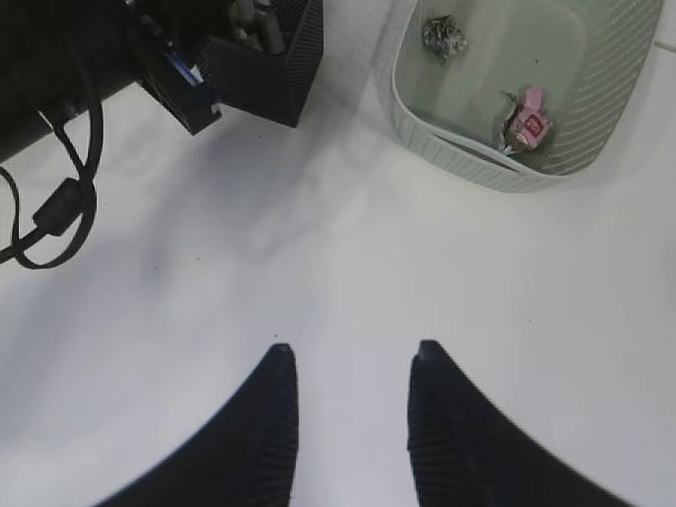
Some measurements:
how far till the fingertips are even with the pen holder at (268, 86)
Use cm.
29.1 centimetres
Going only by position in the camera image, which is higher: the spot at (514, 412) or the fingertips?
the fingertips
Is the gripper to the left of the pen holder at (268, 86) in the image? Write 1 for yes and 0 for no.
0
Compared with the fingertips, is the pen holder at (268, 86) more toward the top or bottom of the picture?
top
